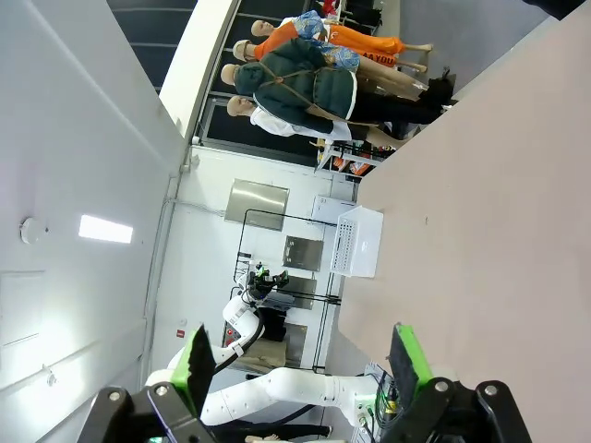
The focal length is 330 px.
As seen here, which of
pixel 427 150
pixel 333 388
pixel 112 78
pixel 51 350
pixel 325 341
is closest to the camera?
pixel 427 150

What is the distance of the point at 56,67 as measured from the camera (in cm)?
137.9

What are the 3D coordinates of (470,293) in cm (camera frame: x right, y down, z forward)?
(28.2, 9.7, 49.1)

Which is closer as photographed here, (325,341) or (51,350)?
(51,350)

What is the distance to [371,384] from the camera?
3.432ft

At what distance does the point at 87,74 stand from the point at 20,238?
1110mm

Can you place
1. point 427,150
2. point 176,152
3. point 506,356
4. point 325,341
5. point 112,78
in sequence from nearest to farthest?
1. point 506,356
2. point 427,150
3. point 112,78
4. point 176,152
5. point 325,341

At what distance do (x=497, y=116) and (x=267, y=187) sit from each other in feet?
12.954

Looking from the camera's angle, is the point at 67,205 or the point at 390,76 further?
the point at 390,76

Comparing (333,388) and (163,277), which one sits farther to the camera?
(163,277)

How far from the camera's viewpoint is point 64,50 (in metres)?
1.380

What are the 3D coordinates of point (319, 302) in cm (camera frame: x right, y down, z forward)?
(29.9, 88.4, 431.6)

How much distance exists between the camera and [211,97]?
436.2 cm

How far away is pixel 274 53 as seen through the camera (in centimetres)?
198.0

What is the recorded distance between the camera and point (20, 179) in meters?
1.345

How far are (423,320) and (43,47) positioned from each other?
2.059 metres

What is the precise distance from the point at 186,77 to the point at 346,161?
7.645 feet

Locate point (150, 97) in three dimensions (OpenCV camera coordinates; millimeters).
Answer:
(-1380, -1289, 2756)

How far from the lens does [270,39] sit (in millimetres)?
2047

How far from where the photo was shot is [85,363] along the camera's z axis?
2296 millimetres

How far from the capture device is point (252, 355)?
3859 mm

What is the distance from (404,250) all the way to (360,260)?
17.5 cm

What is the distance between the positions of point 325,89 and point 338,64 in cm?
37.3
